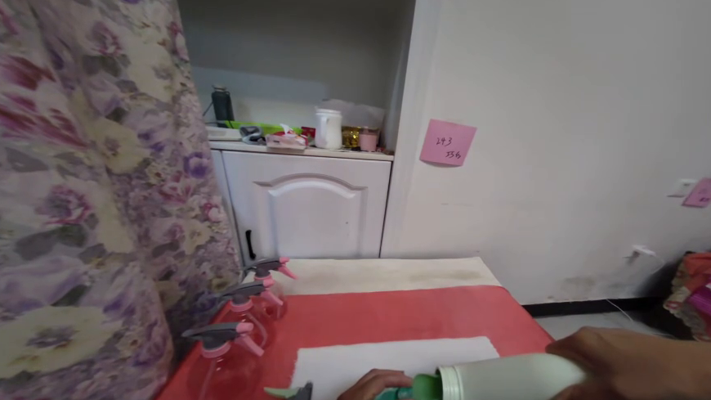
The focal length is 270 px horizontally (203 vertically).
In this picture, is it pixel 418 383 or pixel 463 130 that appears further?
pixel 463 130

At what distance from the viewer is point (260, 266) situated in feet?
1.72

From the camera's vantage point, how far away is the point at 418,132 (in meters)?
0.70

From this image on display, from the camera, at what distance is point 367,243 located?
846 millimetres

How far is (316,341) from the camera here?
50.4cm

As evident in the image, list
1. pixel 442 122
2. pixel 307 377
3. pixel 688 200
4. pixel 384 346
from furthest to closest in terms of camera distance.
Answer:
pixel 688 200 > pixel 442 122 > pixel 384 346 > pixel 307 377

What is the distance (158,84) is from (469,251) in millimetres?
934

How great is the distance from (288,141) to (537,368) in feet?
2.32

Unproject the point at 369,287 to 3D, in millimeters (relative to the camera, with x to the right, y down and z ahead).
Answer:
(40, 314, 693)

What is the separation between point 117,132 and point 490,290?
0.91 m

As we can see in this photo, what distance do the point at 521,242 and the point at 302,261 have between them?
2.657ft

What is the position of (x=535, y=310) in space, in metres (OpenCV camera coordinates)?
(0.997, 0.803, 1.263)

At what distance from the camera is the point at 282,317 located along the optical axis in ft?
1.89

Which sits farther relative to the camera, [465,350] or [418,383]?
[465,350]

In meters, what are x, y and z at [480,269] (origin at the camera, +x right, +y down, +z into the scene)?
(0.412, 0.300, 0.797)

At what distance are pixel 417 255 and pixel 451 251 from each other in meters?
0.12

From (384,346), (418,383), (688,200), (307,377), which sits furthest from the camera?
(688,200)

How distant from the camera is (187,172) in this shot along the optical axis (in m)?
0.60

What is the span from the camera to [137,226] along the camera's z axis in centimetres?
54.4

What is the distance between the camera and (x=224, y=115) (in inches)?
35.18

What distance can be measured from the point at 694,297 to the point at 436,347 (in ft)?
4.22

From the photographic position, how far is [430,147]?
2.356ft
